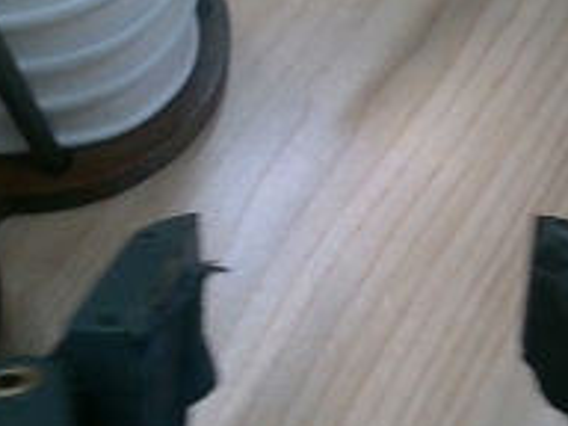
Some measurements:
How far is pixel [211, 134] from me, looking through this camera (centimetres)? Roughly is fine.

About 19 cm.

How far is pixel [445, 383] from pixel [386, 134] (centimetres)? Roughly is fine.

About 8 cm.

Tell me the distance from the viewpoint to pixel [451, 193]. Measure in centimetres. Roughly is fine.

About 19 cm.

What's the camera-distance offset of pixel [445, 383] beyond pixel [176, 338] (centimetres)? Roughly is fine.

About 8 cm.

